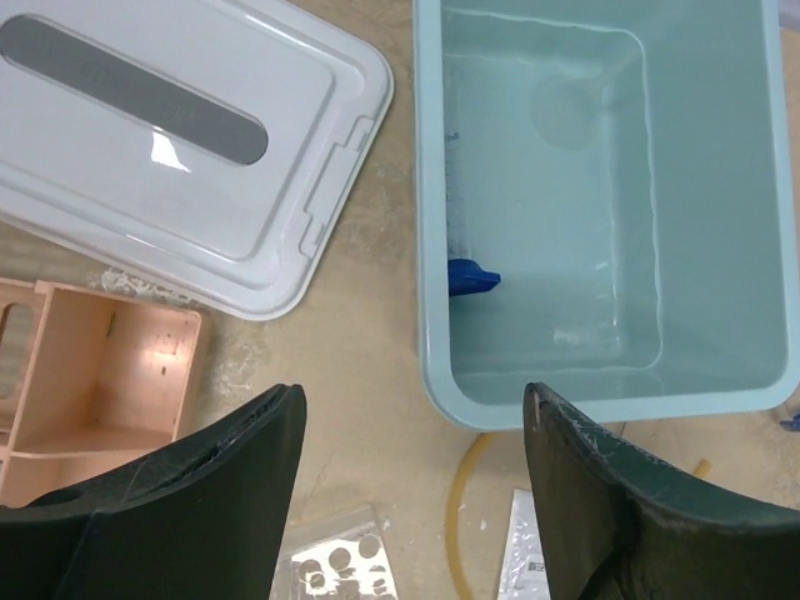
remaining fingertip advance to the teal bin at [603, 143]: 308 mm.
fingers to the white lid forward along the approach axis: 235 mm.
the organizer at [51, 368] forward offset from the fingertips along the tool axis: 79 mm.
